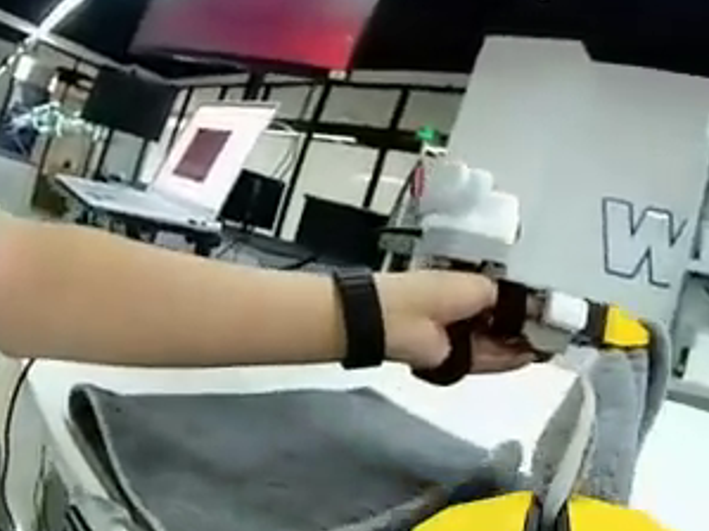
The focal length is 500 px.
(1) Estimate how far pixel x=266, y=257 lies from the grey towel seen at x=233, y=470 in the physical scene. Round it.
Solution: Roughly 2.32 metres
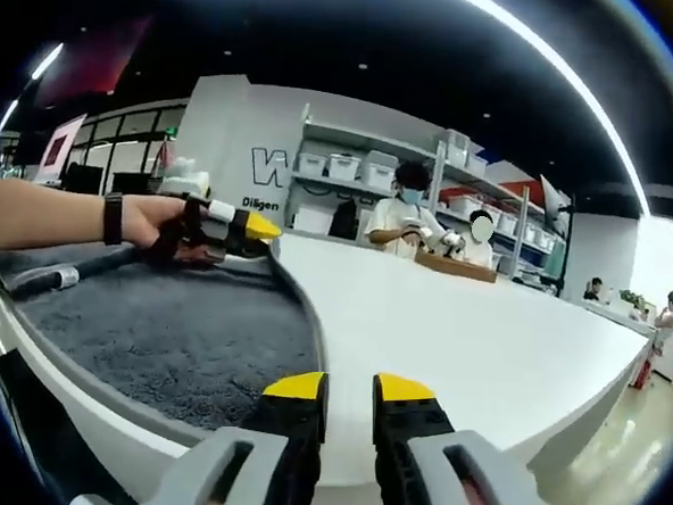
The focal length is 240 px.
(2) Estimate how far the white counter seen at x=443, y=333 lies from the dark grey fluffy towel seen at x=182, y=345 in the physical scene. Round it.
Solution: Roughly 0.26 metres
